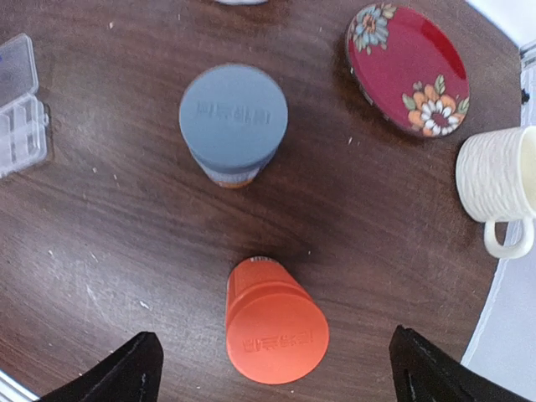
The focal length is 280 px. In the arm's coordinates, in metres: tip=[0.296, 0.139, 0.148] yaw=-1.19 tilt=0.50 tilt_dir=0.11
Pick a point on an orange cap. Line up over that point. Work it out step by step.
Orange cap: at (278, 330)
Where the gripper would land: (266, 320)
Error right in the image ~ 0.006 m
Error up in the image ~ -0.007 m
Image right, in the arm's axes = (cos(yaw), sin(yaw)) = (cos(-1.19), sin(-1.19)) = (0.372, -0.928)
Image up, in the arm's axes = (-sin(yaw), cos(yaw)) = (0.928, 0.372)
Move = error right * image right + error up * image up = 0.006 * (0.372, -0.928) + (-0.007) * (0.928, 0.372) = (-0.004, -0.008) m
Goal = tip + move = (0.296, 0.139) + (-0.004, -0.008) = (0.292, 0.131) m
Length of the move = sqrt((-0.004)**2 + (-0.008)**2) = 0.009 m
Lined up to begin with (within 0.02 m)? 0.009 < 0.02, so yes
